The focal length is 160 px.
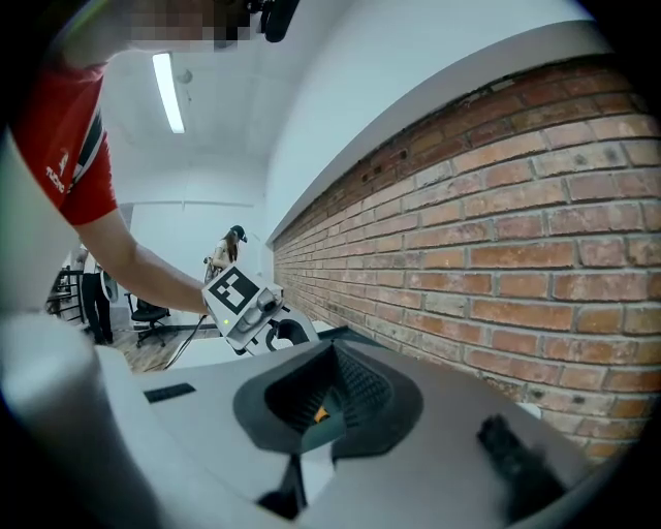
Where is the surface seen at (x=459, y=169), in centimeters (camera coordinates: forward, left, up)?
(29.2, -31.6, 23.4)

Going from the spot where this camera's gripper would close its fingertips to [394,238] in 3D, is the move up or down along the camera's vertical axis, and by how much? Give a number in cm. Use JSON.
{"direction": "up", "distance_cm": 13.7}

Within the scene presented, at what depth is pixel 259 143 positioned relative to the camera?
2.190 meters

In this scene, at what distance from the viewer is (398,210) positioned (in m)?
0.470

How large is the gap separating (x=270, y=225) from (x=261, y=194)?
3.832ft

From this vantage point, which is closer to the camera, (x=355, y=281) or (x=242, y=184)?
(x=355, y=281)

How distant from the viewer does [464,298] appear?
0.988 ft

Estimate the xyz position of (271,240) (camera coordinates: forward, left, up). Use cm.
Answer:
(234.8, 95.1, 37.0)

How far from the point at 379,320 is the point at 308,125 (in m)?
1.191

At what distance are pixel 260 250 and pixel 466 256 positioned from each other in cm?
284.4

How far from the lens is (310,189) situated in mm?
807

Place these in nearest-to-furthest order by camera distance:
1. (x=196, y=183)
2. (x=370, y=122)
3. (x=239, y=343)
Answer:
(x=239, y=343)
(x=370, y=122)
(x=196, y=183)

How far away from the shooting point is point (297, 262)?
1.420m

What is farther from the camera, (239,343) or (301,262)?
(301,262)

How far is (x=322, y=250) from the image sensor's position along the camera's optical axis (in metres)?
0.953

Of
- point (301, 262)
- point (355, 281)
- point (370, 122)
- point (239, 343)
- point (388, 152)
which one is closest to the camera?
point (239, 343)

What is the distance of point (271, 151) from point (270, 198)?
47.74 inches

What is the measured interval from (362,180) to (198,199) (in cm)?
293.3

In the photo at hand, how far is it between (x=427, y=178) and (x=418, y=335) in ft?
1.487

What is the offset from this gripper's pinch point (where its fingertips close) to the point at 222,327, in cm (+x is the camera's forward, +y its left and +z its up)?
(6.1, 13.2, -2.7)

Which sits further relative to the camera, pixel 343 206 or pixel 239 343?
pixel 343 206

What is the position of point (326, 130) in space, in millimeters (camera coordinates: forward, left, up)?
(598, 23, 616)

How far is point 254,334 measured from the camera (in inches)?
7.99

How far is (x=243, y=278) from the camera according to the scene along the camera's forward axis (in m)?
0.214

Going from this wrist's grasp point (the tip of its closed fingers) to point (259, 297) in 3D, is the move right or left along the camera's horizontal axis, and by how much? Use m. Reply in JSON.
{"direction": "left", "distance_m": 0.099}

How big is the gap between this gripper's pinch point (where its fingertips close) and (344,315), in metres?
0.678

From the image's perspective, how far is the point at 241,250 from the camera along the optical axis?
2520mm
